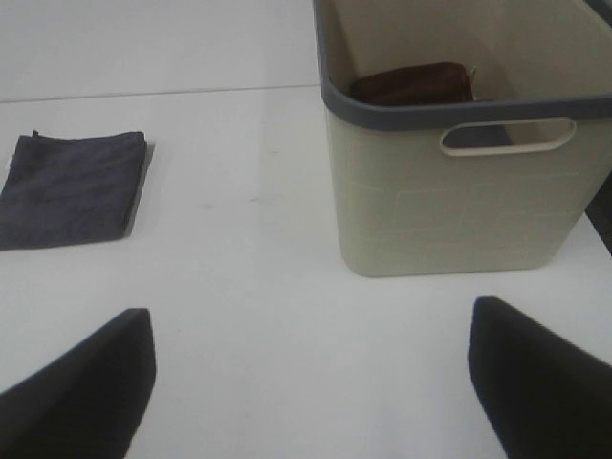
how far behind the spot at pixel (520,413), depth-wise, is the spot at pixel (434,348) in inches?
=> 12.8 in
the spot at pixel (334,159) or the spot at pixel (295,70) nearer to camera
=> The spot at pixel (334,159)
From the camera's point of view, is the spot at pixel (558,371) or the spot at pixel (419,217) farther away?
=> The spot at pixel (419,217)
What's the distance to the spot at pixel (211,26) from the camera position in inches?
=> 34.2 in
What's the as-the-crow-flies distance from the spot at pixel (334,159) to the spot at pixel (558,371) in inches?
=> 12.2 in
